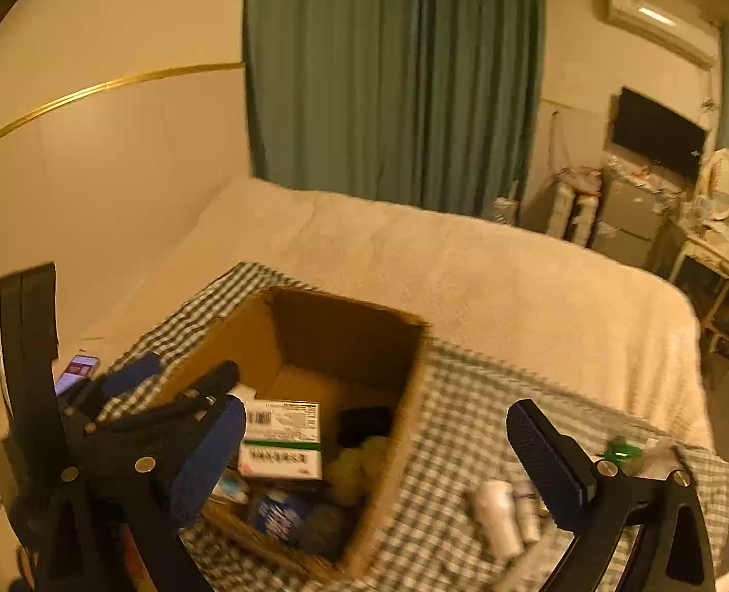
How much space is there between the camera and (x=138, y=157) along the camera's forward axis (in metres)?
0.577

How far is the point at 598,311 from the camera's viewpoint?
43.9cm

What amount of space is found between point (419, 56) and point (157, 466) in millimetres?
2315

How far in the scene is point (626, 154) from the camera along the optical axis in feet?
4.241

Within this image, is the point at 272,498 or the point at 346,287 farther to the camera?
the point at 346,287

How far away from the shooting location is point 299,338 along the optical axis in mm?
395

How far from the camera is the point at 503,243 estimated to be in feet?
1.865

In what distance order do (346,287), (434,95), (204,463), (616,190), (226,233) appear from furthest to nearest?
(434,95)
(616,190)
(226,233)
(346,287)
(204,463)

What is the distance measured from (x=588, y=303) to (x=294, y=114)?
1152 millimetres

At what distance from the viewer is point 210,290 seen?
534mm

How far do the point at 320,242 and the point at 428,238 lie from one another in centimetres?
21.8

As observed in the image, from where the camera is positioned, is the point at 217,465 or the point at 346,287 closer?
the point at 217,465

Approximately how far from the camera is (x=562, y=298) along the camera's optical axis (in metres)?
0.465

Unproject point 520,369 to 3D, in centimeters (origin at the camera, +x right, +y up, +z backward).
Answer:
(21.7, -10.1, -39.2)

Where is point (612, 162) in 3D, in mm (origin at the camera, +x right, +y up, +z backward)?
(1519, 850, -1373)

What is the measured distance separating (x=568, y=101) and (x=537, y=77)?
0.795ft

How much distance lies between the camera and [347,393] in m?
0.388

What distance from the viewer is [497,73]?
1526 millimetres

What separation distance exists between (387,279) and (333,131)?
1.049 m

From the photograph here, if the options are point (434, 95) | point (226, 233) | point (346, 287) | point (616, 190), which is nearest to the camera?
point (346, 287)

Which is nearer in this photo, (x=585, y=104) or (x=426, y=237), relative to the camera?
(x=426, y=237)

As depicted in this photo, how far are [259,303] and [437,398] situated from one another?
25.4 centimetres

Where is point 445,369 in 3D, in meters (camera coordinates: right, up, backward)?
(0.111, -0.102, -0.419)
